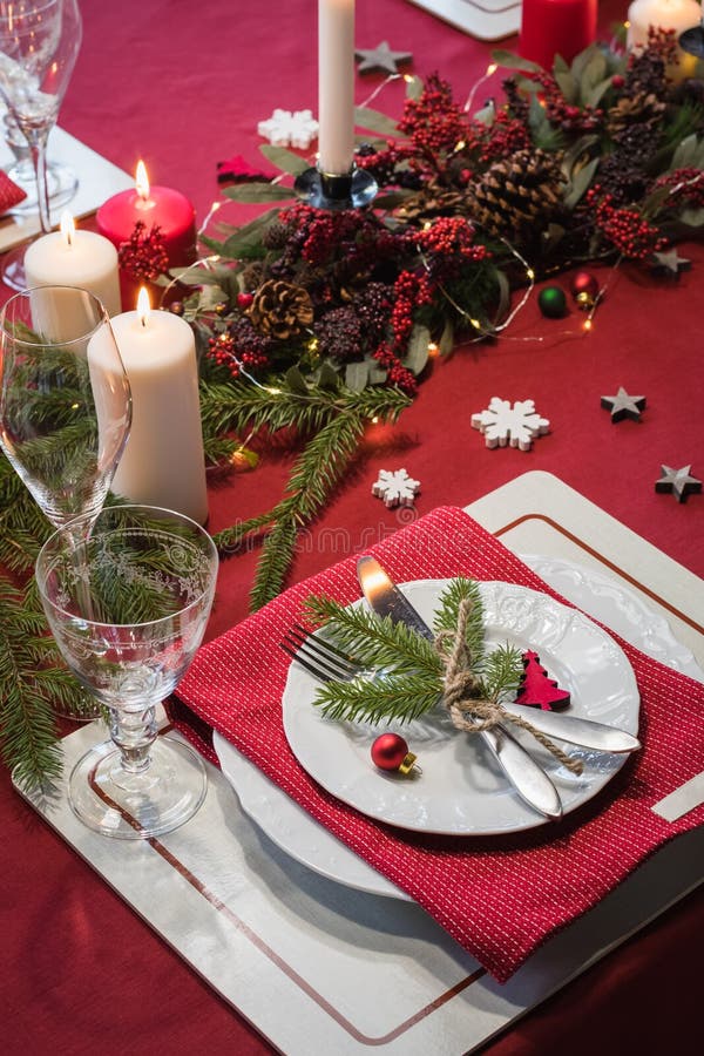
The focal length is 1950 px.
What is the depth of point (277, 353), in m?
1.311
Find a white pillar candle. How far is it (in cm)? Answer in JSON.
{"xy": [161, 412], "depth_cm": 115.5}
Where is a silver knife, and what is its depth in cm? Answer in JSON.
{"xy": [495, 740], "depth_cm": 97.8}
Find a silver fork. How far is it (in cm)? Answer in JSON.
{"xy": [547, 722], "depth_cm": 97.7}
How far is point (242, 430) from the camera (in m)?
1.293
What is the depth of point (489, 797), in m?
0.966
